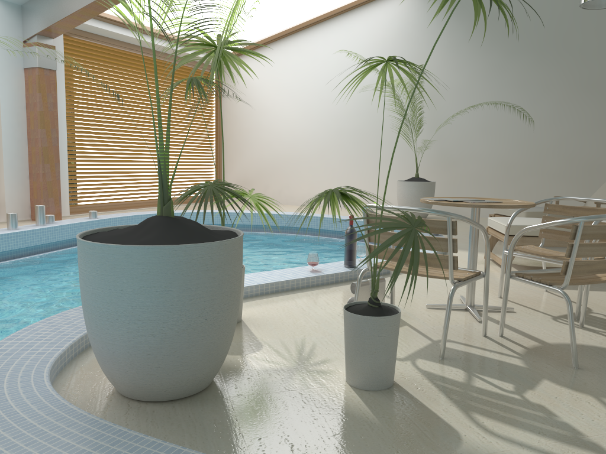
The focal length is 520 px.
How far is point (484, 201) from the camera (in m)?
3.277
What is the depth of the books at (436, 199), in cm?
338.2
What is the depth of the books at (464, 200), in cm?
332.7
